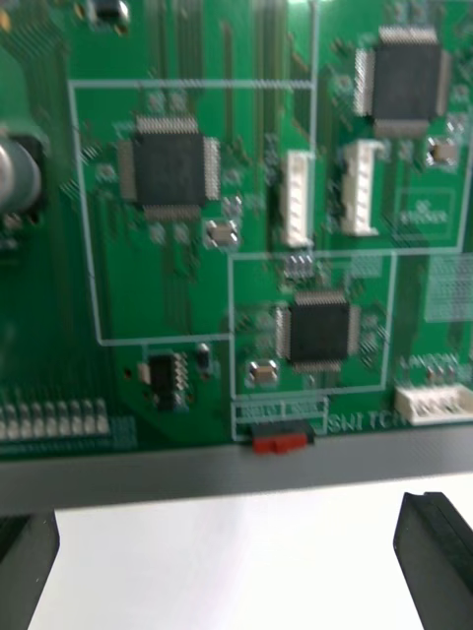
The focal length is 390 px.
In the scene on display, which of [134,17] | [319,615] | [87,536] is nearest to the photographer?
[134,17]

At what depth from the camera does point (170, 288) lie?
58 millimetres

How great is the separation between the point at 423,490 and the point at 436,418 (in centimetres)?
23.2

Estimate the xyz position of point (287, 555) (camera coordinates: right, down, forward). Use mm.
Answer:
(37, 159, 255)

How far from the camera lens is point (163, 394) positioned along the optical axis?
0.062 m

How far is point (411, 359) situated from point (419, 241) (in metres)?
0.020

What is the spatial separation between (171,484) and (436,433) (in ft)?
0.159

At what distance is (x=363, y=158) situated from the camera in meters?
0.054

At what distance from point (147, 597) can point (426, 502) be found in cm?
23.5

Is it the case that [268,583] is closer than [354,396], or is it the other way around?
[354,396]

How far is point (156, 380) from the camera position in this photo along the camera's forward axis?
0.061 meters

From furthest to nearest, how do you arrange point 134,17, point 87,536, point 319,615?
1. point 319,615
2. point 87,536
3. point 134,17

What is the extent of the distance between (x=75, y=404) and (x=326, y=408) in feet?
0.136

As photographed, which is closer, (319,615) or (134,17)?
(134,17)

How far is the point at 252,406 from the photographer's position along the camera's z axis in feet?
0.212

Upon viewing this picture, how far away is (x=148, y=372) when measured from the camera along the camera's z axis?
0.201ft

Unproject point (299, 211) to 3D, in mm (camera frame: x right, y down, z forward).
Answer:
(9, -15, 54)

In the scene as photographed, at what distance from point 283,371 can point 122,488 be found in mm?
35

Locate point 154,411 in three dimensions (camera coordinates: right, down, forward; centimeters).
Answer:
(-1.3, 1.6, 6.3)

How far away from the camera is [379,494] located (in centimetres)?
24.5

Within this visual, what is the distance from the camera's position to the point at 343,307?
0.200 ft

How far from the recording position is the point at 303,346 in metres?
0.062

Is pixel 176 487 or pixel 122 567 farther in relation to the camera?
pixel 122 567
